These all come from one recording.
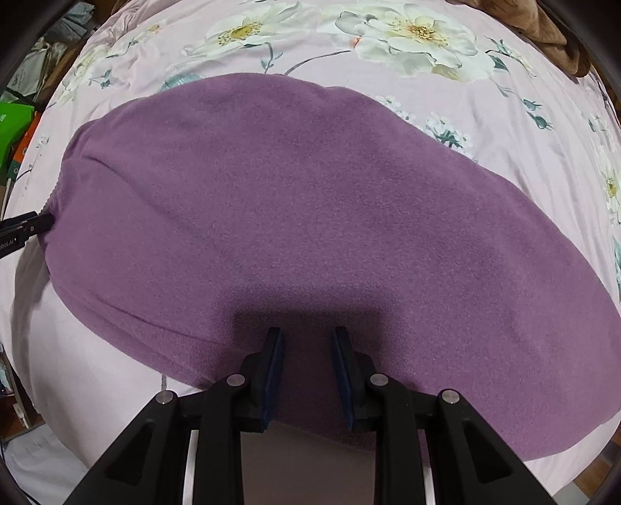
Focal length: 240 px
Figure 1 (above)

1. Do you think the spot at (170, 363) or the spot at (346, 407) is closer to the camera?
the spot at (346, 407)
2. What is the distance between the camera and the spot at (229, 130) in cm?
Depth: 13.6 cm.
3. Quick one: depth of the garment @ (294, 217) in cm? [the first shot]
It's 12.5 cm away.
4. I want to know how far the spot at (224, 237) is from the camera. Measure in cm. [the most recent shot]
Roughly 12.4 cm from the viewpoint.
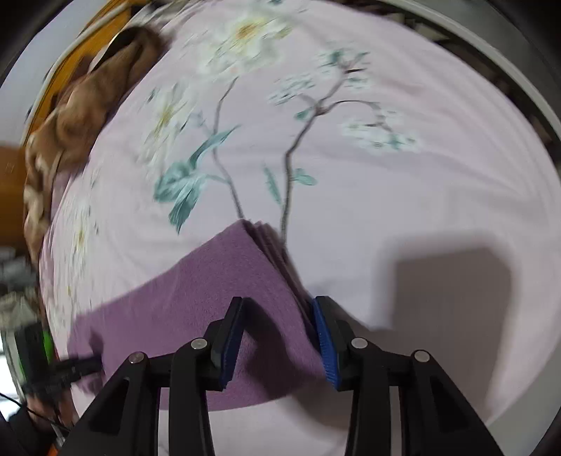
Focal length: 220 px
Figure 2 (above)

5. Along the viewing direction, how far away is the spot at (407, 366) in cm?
That's 6.1 cm.
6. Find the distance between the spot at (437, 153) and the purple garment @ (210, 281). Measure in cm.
roughly 16.6 cm
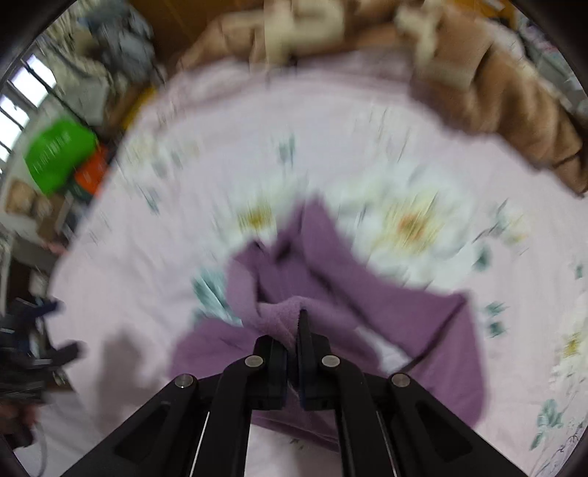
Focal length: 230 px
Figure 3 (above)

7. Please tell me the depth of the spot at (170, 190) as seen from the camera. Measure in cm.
Looks like 39.7 cm.
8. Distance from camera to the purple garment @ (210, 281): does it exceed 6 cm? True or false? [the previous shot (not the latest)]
true
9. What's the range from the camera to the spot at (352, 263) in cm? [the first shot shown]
That's 12.0 cm.
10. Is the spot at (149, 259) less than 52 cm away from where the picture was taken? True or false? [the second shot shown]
true
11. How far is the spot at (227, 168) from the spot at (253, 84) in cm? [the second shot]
My estimate is 10.8 cm.
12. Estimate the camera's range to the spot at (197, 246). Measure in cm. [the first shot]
Approximately 12.5 cm.
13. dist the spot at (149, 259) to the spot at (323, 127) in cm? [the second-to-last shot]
Best guess: 21.9 cm.
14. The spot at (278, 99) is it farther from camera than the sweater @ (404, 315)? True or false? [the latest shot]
true
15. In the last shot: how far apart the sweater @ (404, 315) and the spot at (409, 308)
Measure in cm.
That's roughly 0.8 cm.
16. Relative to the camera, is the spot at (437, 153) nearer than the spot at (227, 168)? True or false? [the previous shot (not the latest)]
true
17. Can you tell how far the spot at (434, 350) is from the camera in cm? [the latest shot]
Roughly 18.0 cm from the viewpoint.
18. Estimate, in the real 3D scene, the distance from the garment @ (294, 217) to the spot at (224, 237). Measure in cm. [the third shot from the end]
Estimated: 4.0 cm.
